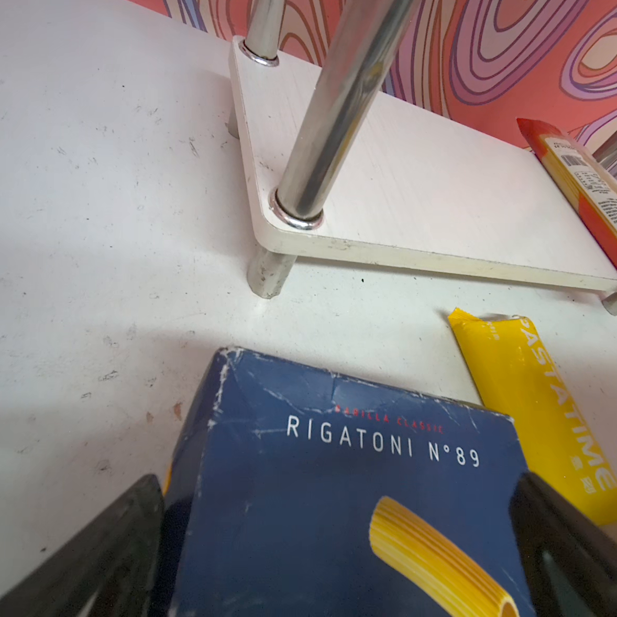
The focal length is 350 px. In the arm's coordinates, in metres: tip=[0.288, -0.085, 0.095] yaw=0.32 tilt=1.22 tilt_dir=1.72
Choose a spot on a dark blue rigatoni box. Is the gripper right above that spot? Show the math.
Dark blue rigatoni box: pixel (340, 484)
Going straight down, the gripper lands at: (305, 515)
Error right in the picture ≈ 0.013 m
Error up in the picture ≈ 0.010 m
Picture right, in the arm's axes = (cos(yaw), sin(yaw)) = (cos(0.32), sin(0.32)) = (0.949, 0.315)
Picture up, in the arm's axes = (-sin(yaw), cos(yaw)) = (-0.315, 0.949)
Move = error right × picture right + error up × picture up = 0.013 × (0.949, 0.315) + 0.010 × (-0.315, 0.949) = (0.009, 0.014) m
Target = tip + move = (0.288, -0.085) + (0.009, 0.014) = (0.297, -0.071) m
Length of the move = √(0.009² + 0.014²) = 0.017 m
Lined up (within 0.02 m)? 0.017 < 0.02, so yes
